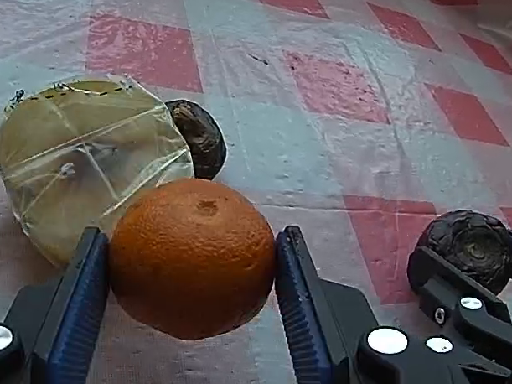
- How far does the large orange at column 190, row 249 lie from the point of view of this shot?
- Approx. 11 centimeters.
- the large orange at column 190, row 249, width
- Approx. 4 centimeters.
